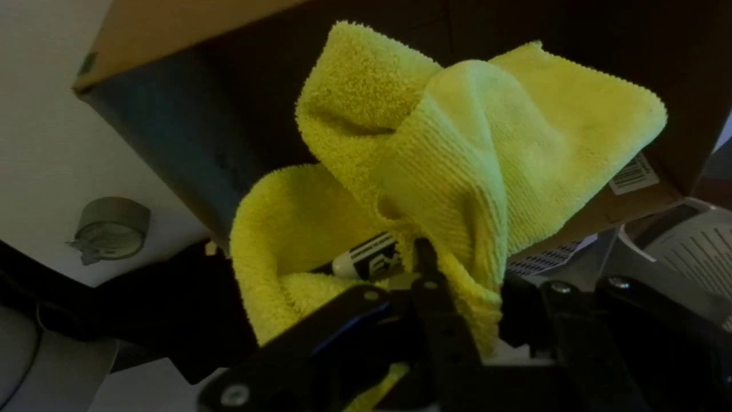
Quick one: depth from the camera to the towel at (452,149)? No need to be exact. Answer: About 13 centimeters
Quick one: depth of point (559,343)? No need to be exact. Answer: About 9 centimeters
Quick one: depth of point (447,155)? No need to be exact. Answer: About 13 centimeters
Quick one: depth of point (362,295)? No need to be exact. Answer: About 12 centimeters
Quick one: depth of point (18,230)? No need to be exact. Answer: About 54 centimeters
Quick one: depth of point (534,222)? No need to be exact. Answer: About 16 centimeters
